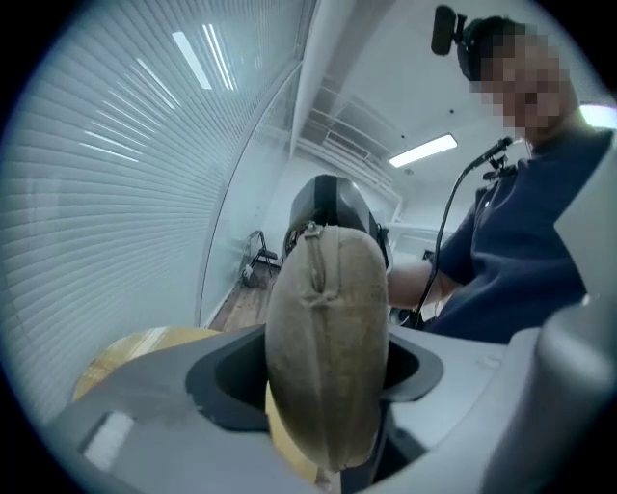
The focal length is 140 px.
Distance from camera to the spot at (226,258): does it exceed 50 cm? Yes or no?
yes
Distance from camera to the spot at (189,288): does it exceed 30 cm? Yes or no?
yes
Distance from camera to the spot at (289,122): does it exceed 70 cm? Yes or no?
yes
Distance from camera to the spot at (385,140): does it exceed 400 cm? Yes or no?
no
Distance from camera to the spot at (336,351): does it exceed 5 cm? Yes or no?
yes
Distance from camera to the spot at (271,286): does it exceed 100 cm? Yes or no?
yes
